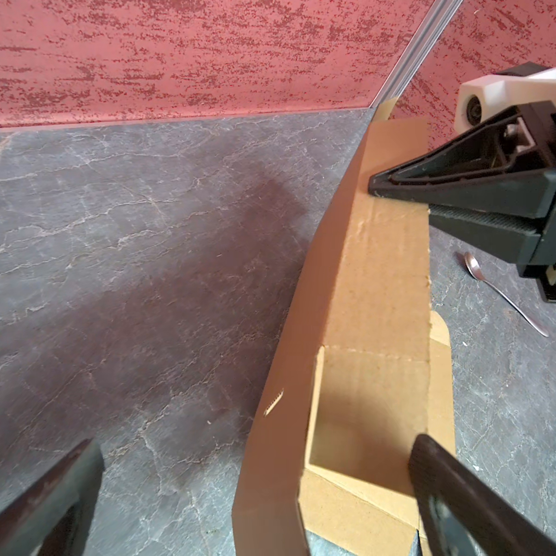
**Left/right offset of the paper box seen at (377,288) with respect to the end effector? Tell me briefly.**
Maybe 0.054 m right.

**Along the gripper's axis, how far is the paper box seen at (377,288) ahead of the jaws? Tell me briefly.**
About 0.057 m along the axis.

**Up or down, in the image from the gripper's camera, to point the fingers at the paper box seen at (377,288)? Tell me briefly.**
That's a move up.

